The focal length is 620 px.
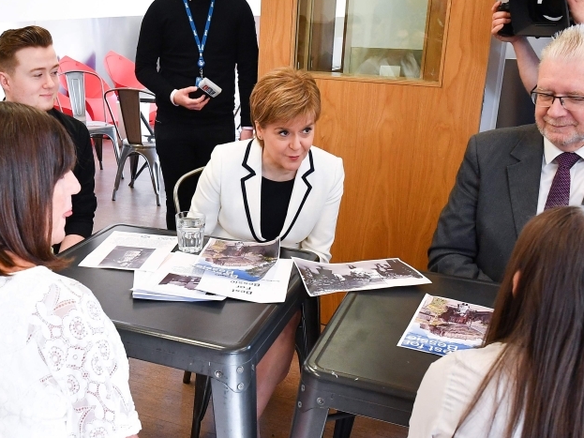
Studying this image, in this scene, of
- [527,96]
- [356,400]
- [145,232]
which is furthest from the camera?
[527,96]

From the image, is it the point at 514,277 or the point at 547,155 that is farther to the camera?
the point at 547,155

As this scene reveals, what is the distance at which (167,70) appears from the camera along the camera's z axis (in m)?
3.04

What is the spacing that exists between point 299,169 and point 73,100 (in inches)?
183

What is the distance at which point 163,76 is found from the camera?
9.98ft

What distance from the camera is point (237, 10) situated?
2972mm

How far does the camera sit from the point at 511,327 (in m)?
1.00

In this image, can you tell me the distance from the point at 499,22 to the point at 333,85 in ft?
2.50

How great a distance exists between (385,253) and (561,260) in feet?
6.34

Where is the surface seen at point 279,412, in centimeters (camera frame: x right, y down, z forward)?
(-5, 73, 236)

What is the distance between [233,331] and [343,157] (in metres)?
1.56

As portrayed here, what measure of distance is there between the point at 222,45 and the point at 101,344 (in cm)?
226

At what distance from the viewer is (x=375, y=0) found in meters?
2.70

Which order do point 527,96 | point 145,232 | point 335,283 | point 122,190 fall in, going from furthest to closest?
point 122,190
point 527,96
point 145,232
point 335,283

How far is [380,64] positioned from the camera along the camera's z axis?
272cm

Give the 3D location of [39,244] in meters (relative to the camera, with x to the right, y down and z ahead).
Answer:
(-0.45, 0.05, 1.08)

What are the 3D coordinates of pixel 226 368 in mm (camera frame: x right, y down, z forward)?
(-138, 309, 1291)

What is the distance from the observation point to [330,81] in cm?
272

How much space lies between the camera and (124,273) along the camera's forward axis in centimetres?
163

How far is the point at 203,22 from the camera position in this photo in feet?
9.70

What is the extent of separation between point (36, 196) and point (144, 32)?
2.15 m

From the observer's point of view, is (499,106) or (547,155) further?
(499,106)
